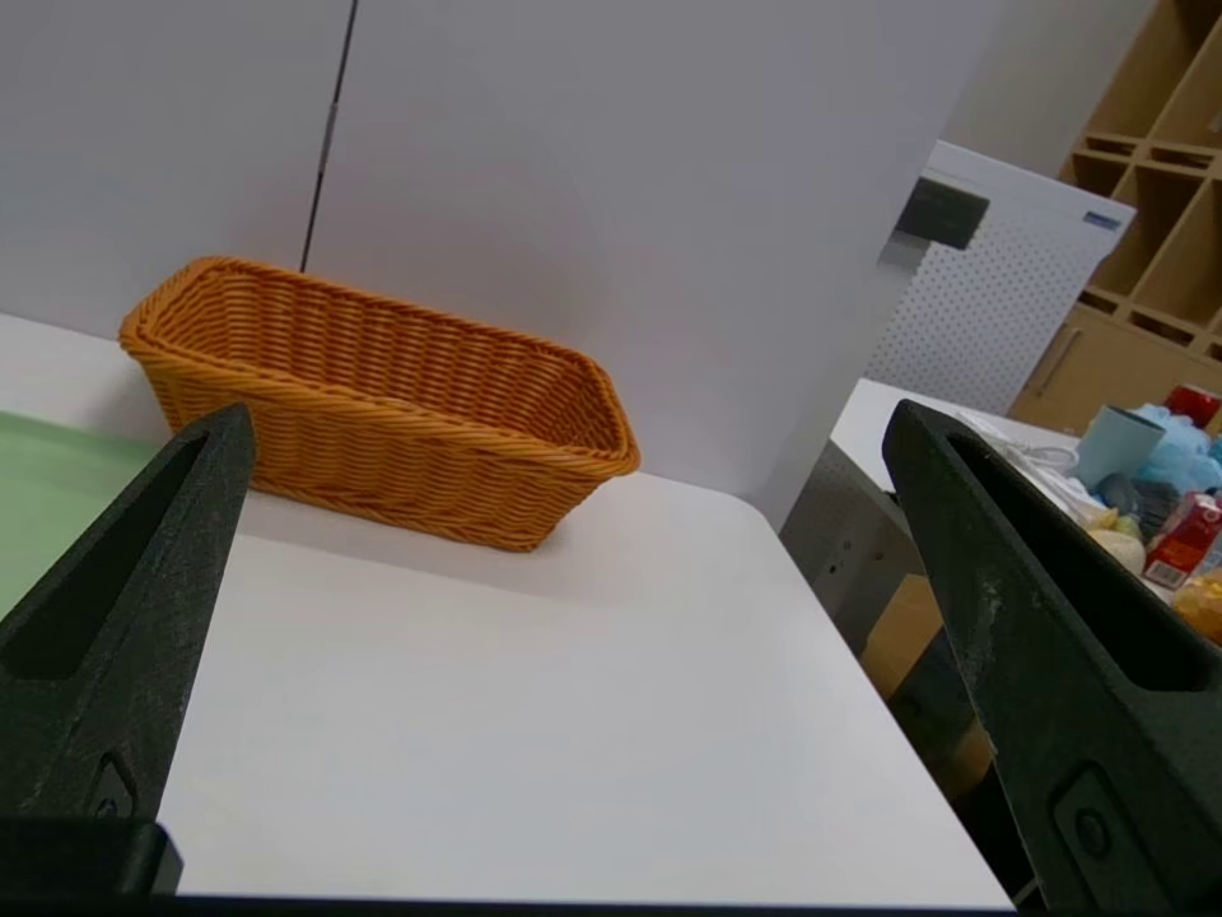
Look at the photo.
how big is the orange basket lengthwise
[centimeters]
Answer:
27.1
